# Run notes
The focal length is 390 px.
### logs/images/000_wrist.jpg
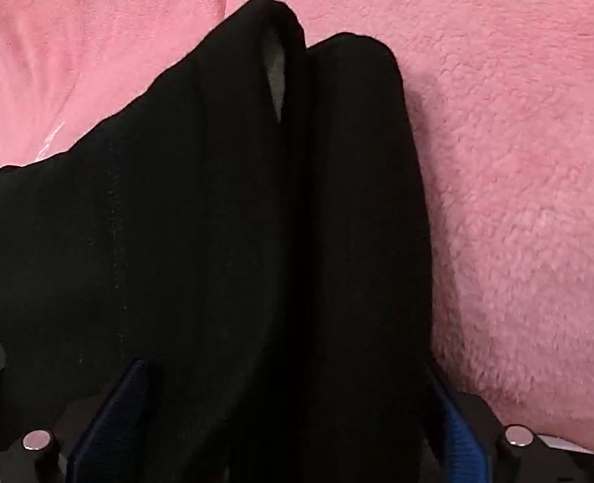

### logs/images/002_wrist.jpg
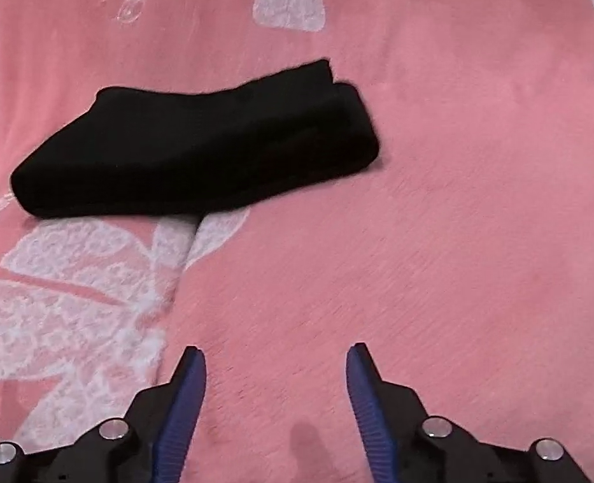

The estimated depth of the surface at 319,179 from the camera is 29.3 cm.
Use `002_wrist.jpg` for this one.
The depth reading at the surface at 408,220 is 24.4 cm.
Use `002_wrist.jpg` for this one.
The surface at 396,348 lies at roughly 17.9 cm from the camera.
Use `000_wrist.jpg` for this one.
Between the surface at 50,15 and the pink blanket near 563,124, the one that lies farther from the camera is the surface at 50,15.
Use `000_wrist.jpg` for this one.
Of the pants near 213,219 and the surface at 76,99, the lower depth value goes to the pants near 213,219.
